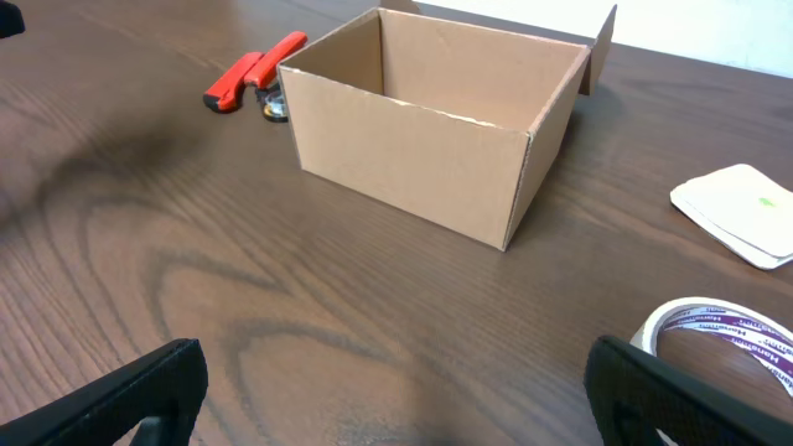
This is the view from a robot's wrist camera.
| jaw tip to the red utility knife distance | 425 millimeters. |
